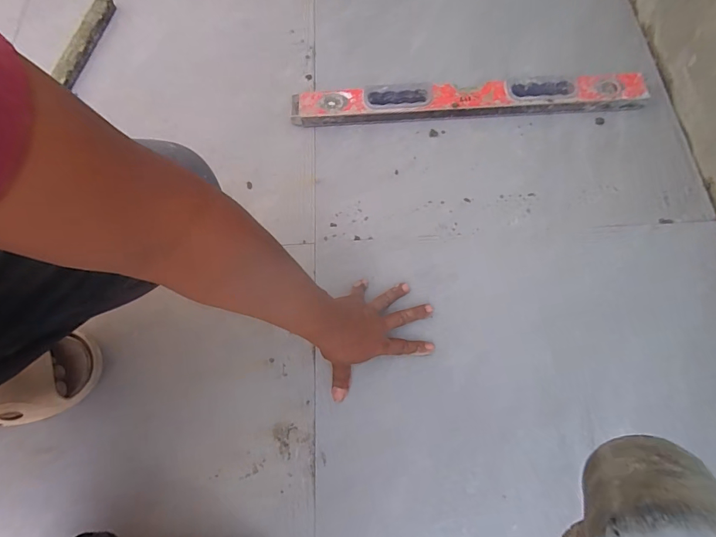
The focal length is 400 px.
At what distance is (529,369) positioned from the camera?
535 millimetres

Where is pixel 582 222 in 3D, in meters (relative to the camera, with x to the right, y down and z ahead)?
(0.340, -0.070, 0.609)

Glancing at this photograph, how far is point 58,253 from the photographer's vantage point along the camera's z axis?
0.21 meters

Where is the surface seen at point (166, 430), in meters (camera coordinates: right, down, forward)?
(-0.248, 0.210, 0.521)

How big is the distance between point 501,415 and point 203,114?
2.190ft

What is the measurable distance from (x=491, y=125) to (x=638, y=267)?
0.31 meters

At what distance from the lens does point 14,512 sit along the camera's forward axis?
0.50 m

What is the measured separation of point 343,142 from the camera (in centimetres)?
67.3

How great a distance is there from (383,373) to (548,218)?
346mm

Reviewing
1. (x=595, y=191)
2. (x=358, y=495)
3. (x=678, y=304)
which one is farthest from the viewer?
(x=595, y=191)

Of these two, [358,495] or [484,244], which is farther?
[484,244]

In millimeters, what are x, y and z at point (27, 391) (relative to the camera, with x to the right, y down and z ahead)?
(-401, 150, 486)

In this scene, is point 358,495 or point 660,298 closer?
point 358,495

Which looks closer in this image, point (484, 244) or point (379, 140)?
point (484, 244)

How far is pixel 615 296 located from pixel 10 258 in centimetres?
66.6

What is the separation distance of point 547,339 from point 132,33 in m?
0.90

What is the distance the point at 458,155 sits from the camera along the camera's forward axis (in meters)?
0.65

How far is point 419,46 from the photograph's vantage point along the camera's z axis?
29.12 inches

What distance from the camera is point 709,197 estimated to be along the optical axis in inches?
23.99

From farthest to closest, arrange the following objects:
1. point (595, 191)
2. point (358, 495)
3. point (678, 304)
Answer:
point (595, 191) > point (678, 304) > point (358, 495)

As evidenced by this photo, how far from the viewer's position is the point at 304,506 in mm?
481

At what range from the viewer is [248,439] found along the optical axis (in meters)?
0.51

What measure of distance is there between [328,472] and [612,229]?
52.8cm
